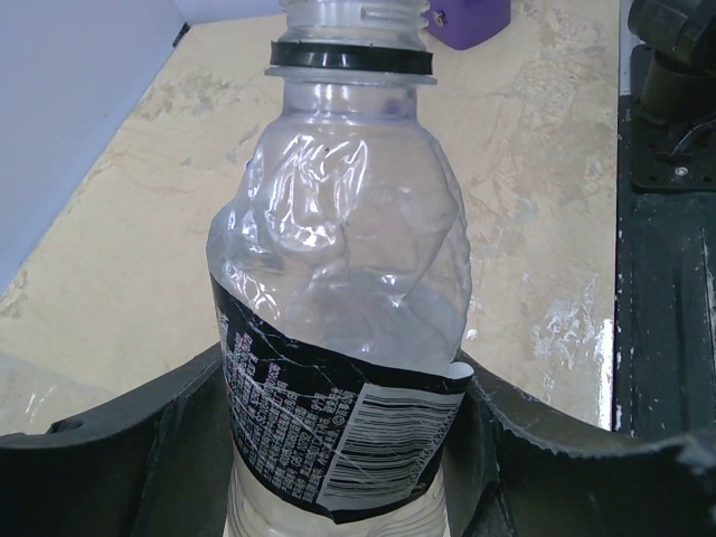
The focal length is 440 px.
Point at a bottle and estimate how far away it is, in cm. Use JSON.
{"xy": [339, 246], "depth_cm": 7.5}
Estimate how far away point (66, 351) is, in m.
0.479
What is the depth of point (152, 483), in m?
0.077
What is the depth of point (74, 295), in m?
0.521
